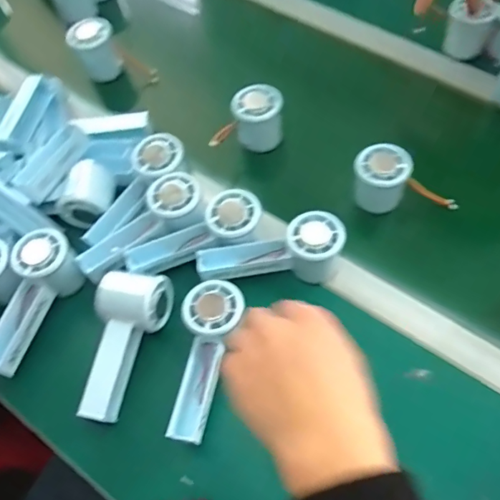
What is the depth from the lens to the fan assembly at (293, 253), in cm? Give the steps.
Edges: (197, 252), (340, 252)
True span across the line of sight ≈ 15.2 cm
Span in pixels = 340 - 197 = 143 px
Focal length ≈ 450 px
Distance = focal length × true span / span in pixels = 450 × 15.2 / 143 = 47.8 cm
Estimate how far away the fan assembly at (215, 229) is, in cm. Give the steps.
Edges: (125, 256), (261, 206)
True span across the line of sight ≈ 15.7 cm
Span in pixels = √((261 - 125)² + (256 - 206)²) = 145 px
Distance = focal length × true span / span in pixels = 450 × 15.7 / 145 = 48.7 cm
